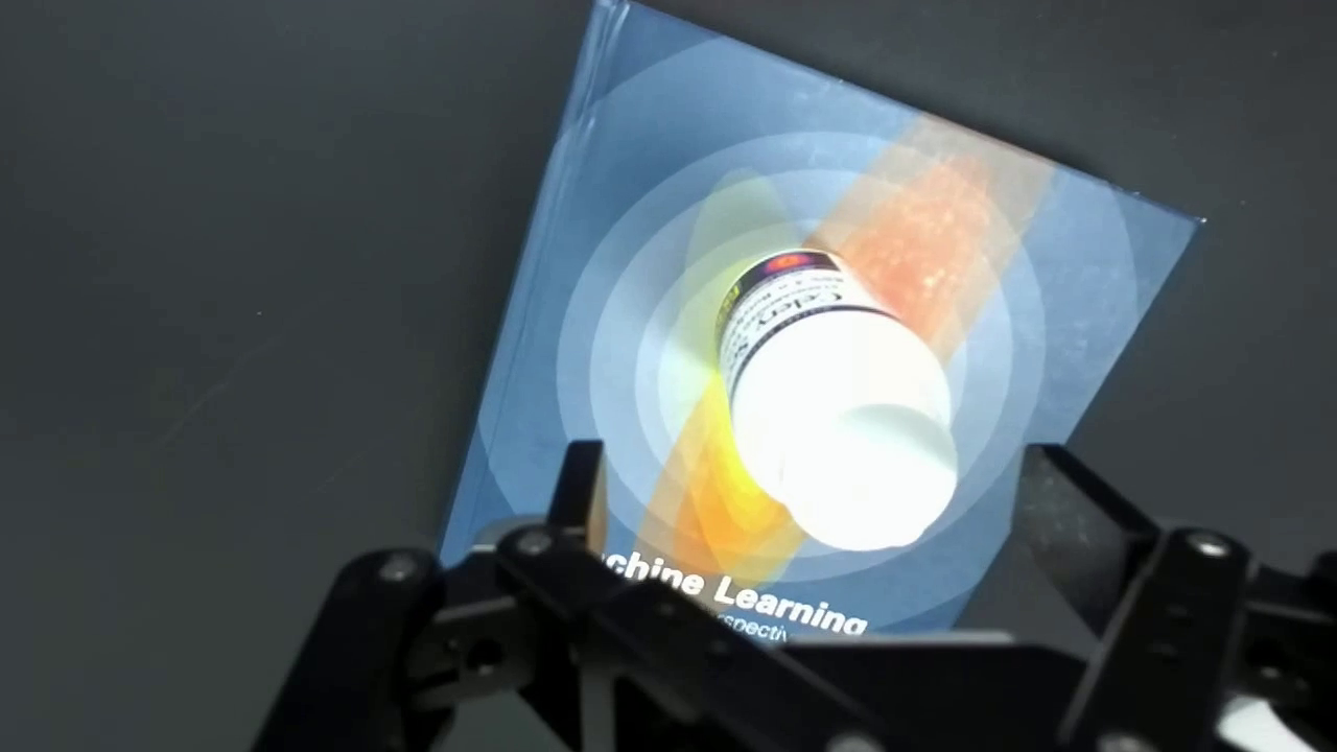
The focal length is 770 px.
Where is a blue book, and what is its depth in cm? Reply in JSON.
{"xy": [731, 160], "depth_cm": 24.1}
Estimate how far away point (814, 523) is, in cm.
18.1
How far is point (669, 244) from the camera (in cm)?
25.1
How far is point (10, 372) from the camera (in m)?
0.308
